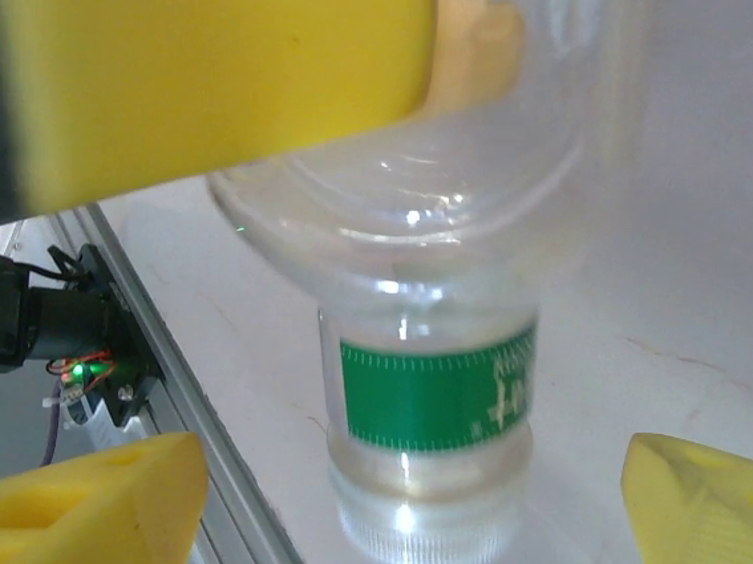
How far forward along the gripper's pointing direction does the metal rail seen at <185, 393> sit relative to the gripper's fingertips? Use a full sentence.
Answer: The approach-axis offset between the TCP and the metal rail seen at <185, 393> is 0.245 m.
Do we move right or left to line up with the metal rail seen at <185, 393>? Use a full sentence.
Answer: To grasp the metal rail seen at <185, 393>, the jaws have to slide left.
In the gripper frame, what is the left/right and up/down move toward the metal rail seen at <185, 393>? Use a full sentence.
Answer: In gripper coordinates, pointing the fingers straight at the metal rail seen at <185, 393> calls for a shift of 0.175 m left and 0.190 m down.
